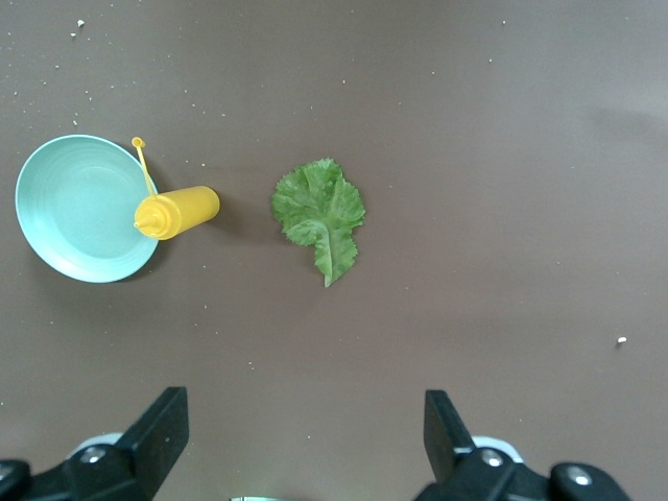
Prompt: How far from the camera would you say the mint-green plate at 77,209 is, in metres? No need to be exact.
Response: Roughly 0.56 metres.

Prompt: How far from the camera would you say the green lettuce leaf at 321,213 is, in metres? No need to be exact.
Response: Roughly 0.54 metres.

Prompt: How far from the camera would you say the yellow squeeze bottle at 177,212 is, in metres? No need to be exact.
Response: Roughly 0.42 metres.

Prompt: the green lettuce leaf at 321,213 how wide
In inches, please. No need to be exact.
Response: roughly 4 inches

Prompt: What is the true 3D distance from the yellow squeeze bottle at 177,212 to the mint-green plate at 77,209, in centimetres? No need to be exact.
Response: roughly 24 centimetres

